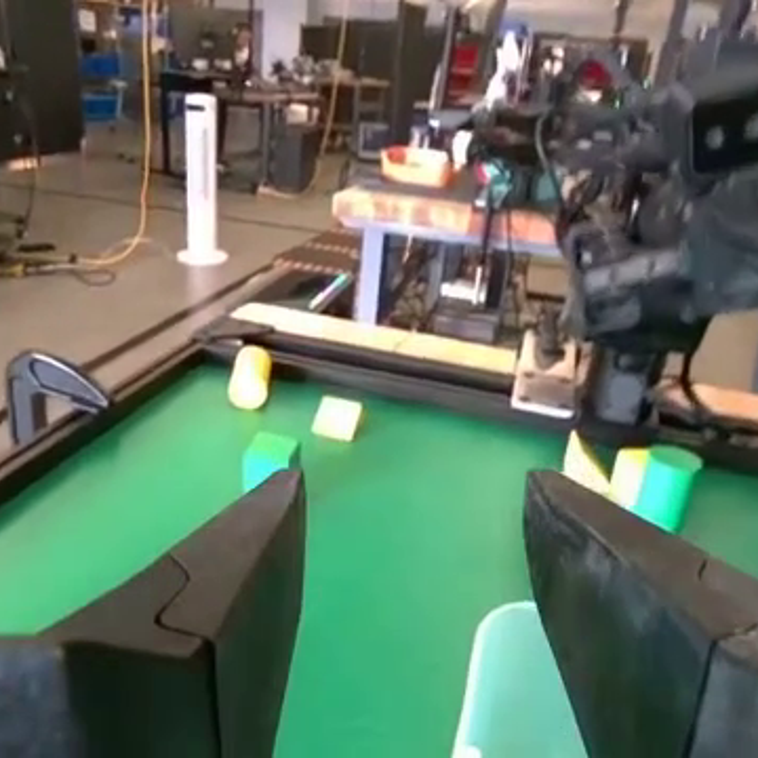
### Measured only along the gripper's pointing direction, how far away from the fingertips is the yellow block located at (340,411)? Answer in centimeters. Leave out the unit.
39.4

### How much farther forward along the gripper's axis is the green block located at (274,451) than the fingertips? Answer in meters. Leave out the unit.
0.300

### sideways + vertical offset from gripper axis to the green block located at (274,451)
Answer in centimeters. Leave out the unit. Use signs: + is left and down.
(6.6, 13.5)

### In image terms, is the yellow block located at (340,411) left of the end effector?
Yep

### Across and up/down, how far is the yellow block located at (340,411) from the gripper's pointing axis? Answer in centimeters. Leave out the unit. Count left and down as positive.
(2.7, 14.5)

